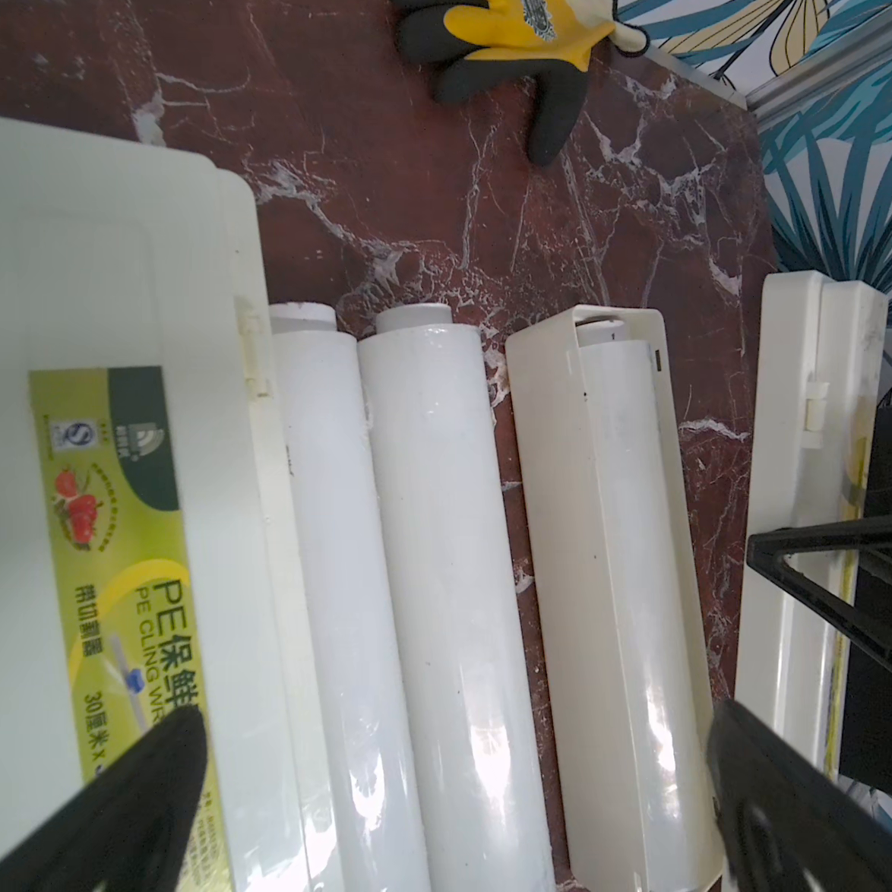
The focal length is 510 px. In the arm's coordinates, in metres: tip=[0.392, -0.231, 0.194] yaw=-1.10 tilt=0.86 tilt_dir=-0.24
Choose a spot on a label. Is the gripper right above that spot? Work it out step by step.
Label: pixel (109, 488)
Where the gripper would land: (286, 634)
Error right in the image ≈ -0.052 m
Error up in the image ≈ 0.043 m
Image right, in the arm's axes = (cos(yaw), sin(yaw)) = (cos(-1.10), sin(-1.10)) = (0.454, -0.891)
Image up, in the arm's axes = (-sin(yaw), cos(yaw)) = (0.891, 0.454)
Move = error right × image right + error up × image up = -0.052 × (0.454, -0.891) + 0.043 × (0.891, 0.454) = (0.015, 0.066) m
New position = tip + move = (0.392, -0.231) + (0.015, 0.066) = (0.407, -0.165) m
Distance to move = √(0.015² + 0.066²) = 0.068 m
Lined up (within 0.02 m)? 0.068 ≥ 0.02, so no
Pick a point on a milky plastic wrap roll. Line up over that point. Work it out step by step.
Milky plastic wrap roll: pixel (444, 523)
Where the gripper would land: (286, 634)
Error right in the image ≈ 0.082 m
Error up in the image ≈ 0.033 m
Image right, in the arm's axes = (cos(yaw), sin(yaw)) = (cos(-1.10), sin(-1.10)) = (0.454, -0.891)
Image up, in the arm's axes = (-sin(yaw), cos(yaw)) = (0.891, 0.454)
Move = error right × image right + error up × image up = 0.082 × (0.454, -0.891) + 0.033 × (0.891, 0.454) = (0.067, -0.058) m
New position = tip + move = (0.392, -0.231) + (0.067, -0.058) = (0.459, -0.289) m
Distance to move = √(0.067² + (-0.058)²) = 0.089 m
Lined up before the move (within 0.02 m)? 0.089 ≥ 0.02, so no
